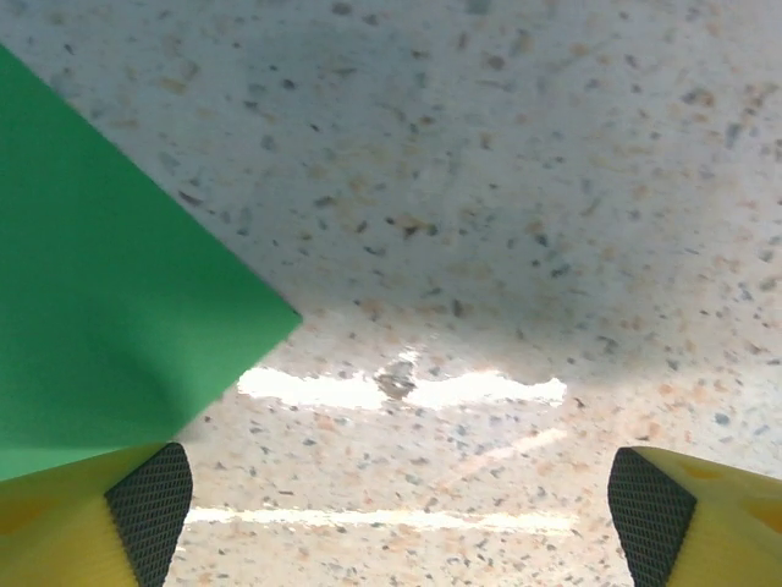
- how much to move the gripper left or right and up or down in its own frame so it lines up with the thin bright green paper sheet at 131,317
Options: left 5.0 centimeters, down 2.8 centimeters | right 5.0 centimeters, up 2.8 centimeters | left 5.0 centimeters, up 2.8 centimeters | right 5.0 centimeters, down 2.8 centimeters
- left 5.0 centimeters, up 2.8 centimeters
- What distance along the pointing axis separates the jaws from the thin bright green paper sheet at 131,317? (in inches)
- 0.4 inches
